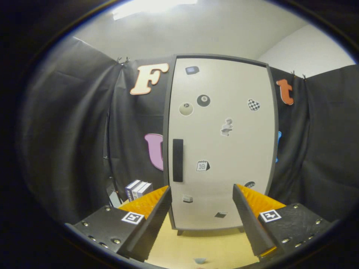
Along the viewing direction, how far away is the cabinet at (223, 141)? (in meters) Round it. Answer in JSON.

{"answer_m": 0.34}

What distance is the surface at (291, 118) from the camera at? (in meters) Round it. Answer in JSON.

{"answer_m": 0.68}

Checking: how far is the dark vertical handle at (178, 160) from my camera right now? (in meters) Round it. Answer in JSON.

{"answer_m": 0.34}

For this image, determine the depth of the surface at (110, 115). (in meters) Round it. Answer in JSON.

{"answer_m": 0.95}

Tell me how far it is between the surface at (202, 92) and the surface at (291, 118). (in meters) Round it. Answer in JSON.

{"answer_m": 0.90}

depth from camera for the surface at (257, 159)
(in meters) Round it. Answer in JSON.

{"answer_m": 0.32}

